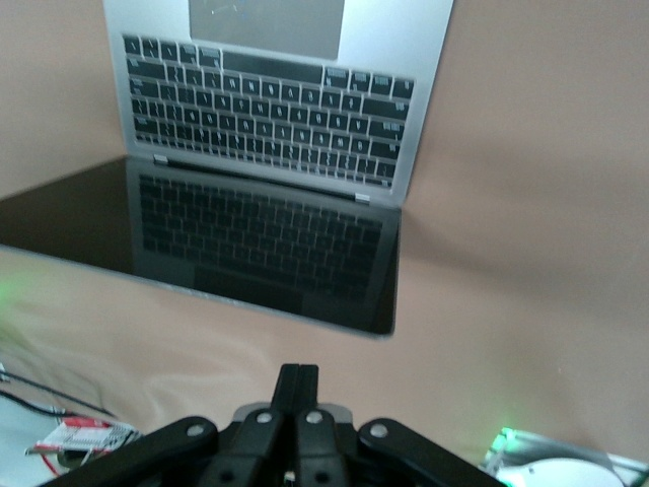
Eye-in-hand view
Looking at this photo, what's the depth of pixel (607, 332)?
A: 42.5 centimetres B: 80.9 centimetres
A
Distance between pixel (178, 317) and pixel (365, 276) please
A: 76.8 centimetres B: 17.0 centimetres C: 163.4 centimetres D: 36.1 centimetres
D
How far is pixel (535, 261) from where the picture was taken?
A: 8.6 centimetres B: 40.1 centimetres C: 14.4 centimetres D: 24.0 centimetres
B
How far off is pixel (453, 217) from whoever took this picture?
A: 18.8 centimetres B: 39.5 centimetres C: 174.6 centimetres D: 83.1 centimetres
B
What is the depth value of pixel (533, 138)?
A: 34.5 centimetres B: 21.9 centimetres C: 13.9 centimetres
A
